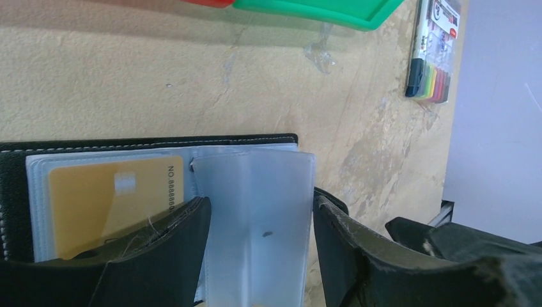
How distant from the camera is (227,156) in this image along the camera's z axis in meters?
0.145

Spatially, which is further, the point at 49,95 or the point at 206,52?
the point at 206,52

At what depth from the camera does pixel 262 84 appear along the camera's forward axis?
0.576 ft

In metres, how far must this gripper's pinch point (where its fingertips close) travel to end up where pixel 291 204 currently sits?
0.017

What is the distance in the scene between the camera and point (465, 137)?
0.463 meters

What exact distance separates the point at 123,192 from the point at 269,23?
0.128 m

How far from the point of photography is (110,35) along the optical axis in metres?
0.116

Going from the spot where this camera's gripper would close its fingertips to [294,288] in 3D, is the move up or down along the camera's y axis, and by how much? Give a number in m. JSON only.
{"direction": "down", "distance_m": 0.052}

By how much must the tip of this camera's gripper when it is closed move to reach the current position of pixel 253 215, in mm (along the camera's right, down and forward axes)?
(-4, 8, 2)

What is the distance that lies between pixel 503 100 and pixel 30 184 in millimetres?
551

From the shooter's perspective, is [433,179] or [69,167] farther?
[433,179]

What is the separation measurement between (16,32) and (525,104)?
1.806 feet

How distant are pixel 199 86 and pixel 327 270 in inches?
4.34

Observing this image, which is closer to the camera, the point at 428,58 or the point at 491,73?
the point at 428,58

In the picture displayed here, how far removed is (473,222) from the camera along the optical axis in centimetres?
48.3

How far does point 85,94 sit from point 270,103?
0.102 m

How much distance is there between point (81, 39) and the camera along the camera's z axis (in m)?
0.110

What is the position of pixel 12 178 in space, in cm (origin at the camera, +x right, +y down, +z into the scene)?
(-9.7, 0.8, 10.0)

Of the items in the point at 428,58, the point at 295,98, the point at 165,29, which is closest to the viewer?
the point at 165,29

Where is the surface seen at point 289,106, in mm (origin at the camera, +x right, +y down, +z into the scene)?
(10, -35, 195)

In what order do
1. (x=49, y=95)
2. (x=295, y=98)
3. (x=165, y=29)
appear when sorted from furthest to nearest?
(x=295, y=98), (x=165, y=29), (x=49, y=95)

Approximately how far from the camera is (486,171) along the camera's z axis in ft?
1.480

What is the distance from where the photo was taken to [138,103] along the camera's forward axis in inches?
5.05

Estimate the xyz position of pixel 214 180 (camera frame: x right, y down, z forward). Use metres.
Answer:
(-0.033, 0.013, 0.148)

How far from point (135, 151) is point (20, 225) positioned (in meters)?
0.049

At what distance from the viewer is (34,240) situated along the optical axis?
105mm

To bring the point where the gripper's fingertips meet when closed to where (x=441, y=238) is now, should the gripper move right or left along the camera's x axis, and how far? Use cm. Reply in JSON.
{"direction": "right", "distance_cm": 7.8}
